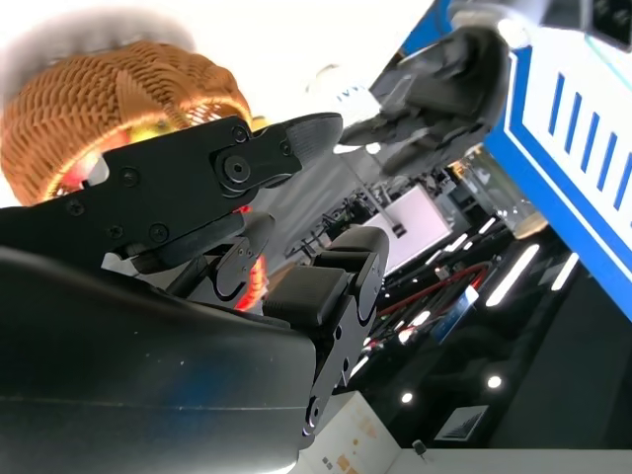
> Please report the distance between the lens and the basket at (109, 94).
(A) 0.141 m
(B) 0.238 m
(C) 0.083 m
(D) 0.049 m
B
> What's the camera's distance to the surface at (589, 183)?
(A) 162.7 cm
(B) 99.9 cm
B
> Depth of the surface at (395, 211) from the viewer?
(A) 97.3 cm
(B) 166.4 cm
B
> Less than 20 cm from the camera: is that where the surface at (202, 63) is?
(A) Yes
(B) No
B
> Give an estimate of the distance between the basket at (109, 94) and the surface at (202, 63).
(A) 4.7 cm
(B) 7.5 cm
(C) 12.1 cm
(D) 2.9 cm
B
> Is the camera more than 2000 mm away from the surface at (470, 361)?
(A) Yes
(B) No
A
